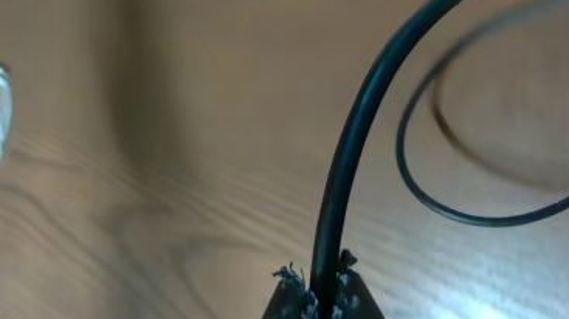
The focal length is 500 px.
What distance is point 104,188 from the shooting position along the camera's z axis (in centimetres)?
47.5

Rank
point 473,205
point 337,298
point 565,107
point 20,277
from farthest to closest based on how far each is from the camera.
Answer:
point 20,277
point 473,205
point 565,107
point 337,298

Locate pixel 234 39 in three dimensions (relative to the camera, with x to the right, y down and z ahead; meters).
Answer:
(-0.037, -0.091, 0.378)

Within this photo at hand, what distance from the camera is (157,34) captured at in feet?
1.428

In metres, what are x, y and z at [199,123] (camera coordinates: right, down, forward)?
(-0.066, -0.029, 0.398)

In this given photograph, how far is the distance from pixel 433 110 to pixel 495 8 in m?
0.064

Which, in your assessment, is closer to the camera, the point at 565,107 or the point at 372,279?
the point at 565,107

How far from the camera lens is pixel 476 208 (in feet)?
0.867

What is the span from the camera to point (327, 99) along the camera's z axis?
32.4 centimetres

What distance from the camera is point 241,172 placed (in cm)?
37.0

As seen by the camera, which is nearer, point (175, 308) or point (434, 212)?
point (434, 212)

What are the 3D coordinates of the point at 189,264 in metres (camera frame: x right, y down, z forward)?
(-0.073, 0.081, 0.401)

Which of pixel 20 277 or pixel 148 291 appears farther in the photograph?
pixel 20 277

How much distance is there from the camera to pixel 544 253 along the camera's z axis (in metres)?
0.244

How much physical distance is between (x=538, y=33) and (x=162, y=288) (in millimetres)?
333

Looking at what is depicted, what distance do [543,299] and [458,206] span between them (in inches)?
2.38

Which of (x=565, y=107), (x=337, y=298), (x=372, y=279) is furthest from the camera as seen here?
(x=372, y=279)

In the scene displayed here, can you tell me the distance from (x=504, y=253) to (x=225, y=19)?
0.257 metres

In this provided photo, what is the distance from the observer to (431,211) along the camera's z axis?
28.0 cm

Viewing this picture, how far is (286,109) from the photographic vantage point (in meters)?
0.345

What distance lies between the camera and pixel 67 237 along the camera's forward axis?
0.512m

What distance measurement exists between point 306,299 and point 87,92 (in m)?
0.467

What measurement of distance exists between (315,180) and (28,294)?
0.392m
